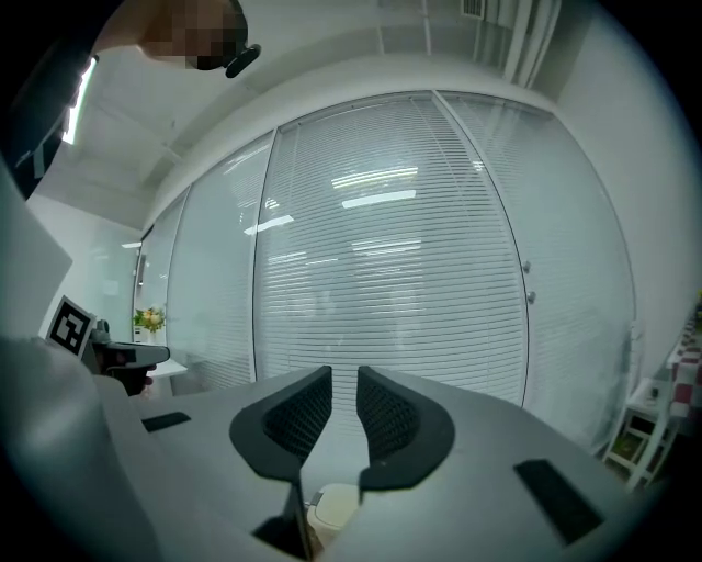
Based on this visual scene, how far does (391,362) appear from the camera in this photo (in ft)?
1.484

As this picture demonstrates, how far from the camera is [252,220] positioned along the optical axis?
679 mm

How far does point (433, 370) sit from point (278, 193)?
0.901 metres

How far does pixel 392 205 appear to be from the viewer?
528mm

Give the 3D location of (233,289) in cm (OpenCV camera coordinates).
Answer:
(-52.9, 4.1, 65.3)

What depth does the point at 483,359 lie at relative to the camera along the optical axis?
1.257 feet

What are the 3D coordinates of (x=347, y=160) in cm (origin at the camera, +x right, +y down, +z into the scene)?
(-1.6, -49.9, 60.5)

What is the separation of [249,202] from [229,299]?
1.567 feet

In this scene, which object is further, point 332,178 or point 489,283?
point 332,178

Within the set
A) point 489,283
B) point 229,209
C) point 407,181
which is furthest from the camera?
point 229,209

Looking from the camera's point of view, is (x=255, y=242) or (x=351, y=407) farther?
(x=255, y=242)

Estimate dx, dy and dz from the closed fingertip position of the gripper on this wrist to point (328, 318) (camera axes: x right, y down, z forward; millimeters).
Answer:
(-65, 73, 418)

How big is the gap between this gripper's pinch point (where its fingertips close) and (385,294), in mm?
400

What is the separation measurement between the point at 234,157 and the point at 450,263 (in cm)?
141.1

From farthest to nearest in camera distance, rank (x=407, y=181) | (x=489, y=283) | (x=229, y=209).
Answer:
1. (x=229, y=209)
2. (x=407, y=181)
3. (x=489, y=283)

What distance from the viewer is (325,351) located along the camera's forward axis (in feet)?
1.674

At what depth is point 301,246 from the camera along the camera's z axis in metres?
0.592

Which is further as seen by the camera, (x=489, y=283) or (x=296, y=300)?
(x=296, y=300)

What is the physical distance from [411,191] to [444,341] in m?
0.500

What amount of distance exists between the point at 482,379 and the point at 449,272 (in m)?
0.341

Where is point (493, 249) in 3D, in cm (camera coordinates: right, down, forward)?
(44.7, -9.6, 42.3)

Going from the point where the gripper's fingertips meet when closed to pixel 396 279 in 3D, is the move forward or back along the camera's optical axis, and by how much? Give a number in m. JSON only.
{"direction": "forward", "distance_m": 0.383}

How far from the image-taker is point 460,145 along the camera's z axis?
1.621 ft

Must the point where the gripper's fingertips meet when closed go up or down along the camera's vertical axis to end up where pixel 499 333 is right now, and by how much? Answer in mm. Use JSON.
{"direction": "down", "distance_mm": 105}

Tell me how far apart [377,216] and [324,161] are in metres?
0.381

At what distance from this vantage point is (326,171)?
2.032ft

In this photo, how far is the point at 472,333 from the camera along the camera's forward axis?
40.6cm
